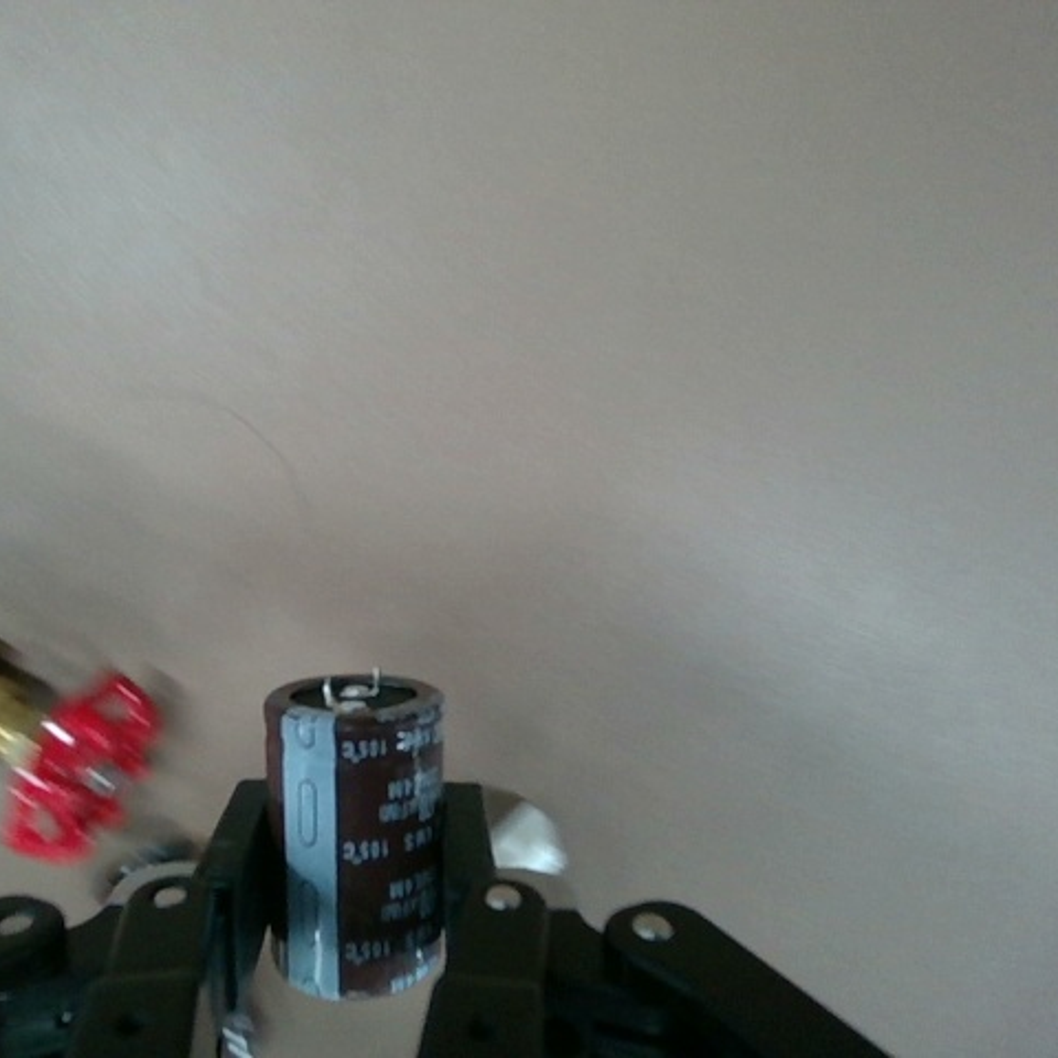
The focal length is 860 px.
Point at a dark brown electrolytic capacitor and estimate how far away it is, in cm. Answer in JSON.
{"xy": [360, 794], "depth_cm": 13.2}
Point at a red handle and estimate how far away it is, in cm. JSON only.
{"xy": [80, 761], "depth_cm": 21.0}
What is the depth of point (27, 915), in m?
0.111
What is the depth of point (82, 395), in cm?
23.7
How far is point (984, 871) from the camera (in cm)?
27.8
